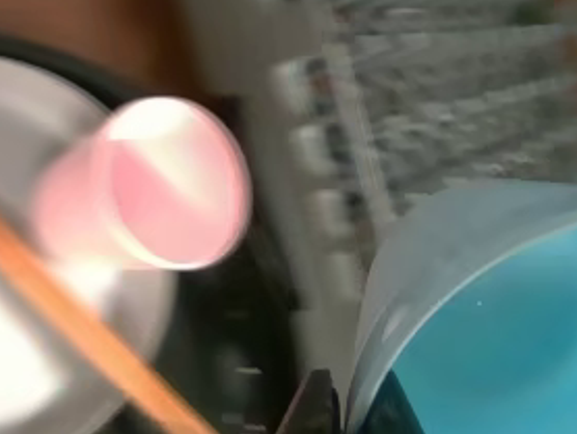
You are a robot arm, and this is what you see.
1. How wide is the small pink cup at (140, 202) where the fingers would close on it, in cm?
~9.8 cm
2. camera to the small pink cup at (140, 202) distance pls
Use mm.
~321 mm
